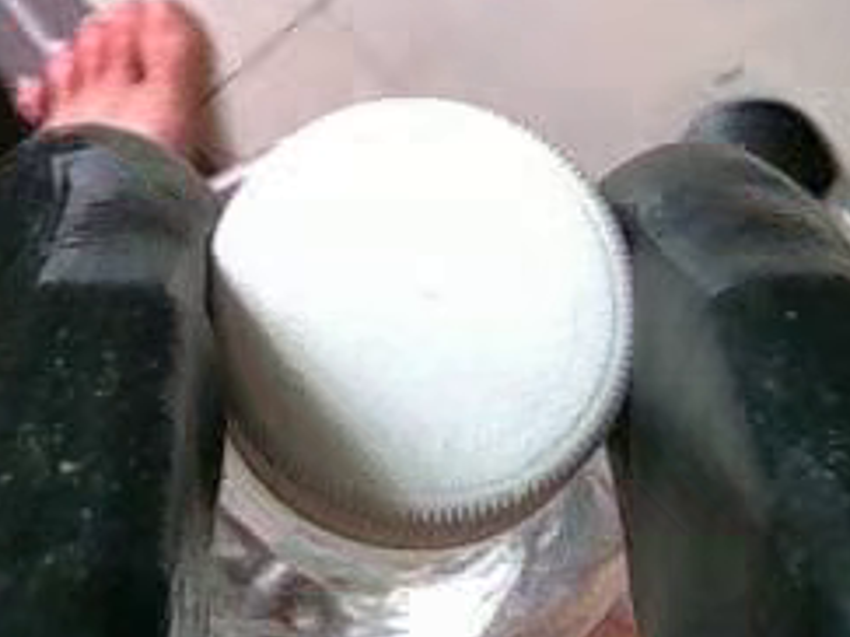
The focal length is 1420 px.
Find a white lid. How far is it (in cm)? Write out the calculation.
Position in the image: (418, 267)
Endpoints: (421, 99), (421, 544)
Apparent size = 544 - 99 = 445 px
True size: about 2.9 cm
Distance = focal length * true size / apparent size = 1420 * 2.9 / 445 = 9.3 cm
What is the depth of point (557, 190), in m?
0.089
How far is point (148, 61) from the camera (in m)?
0.689
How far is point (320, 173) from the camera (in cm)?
9.2
